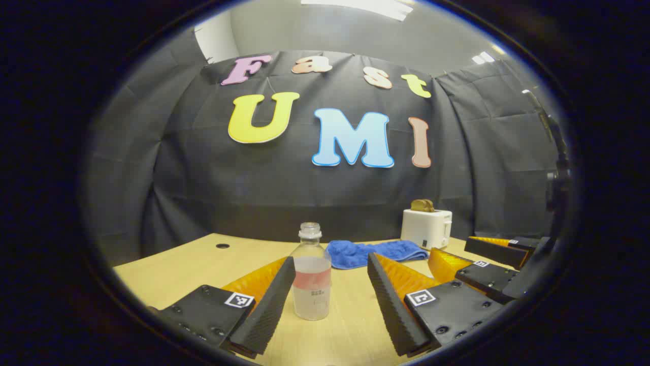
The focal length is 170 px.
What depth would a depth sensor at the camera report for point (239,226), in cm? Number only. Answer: 63.9
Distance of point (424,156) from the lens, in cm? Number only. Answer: 70.3
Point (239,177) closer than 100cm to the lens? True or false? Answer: True
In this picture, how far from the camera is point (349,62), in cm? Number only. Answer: 70.1
